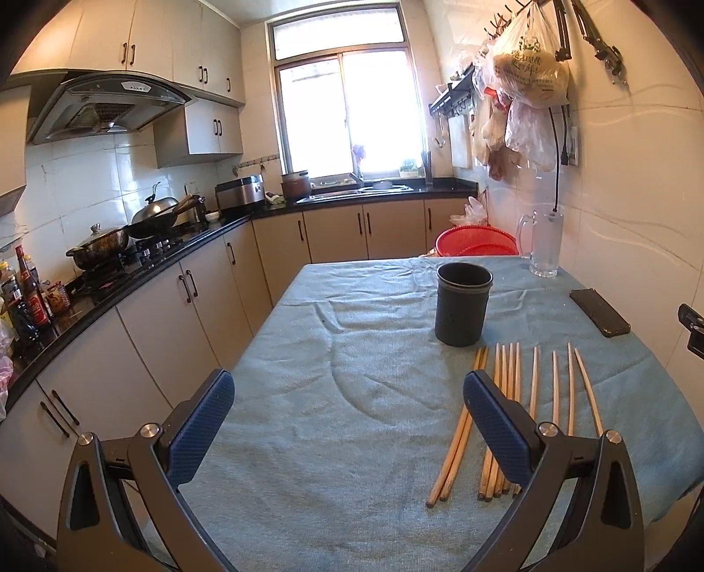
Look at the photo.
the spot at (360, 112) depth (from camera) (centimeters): 177.9
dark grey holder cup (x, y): (462, 310)
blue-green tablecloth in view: yes
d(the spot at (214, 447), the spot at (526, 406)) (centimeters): 35.6
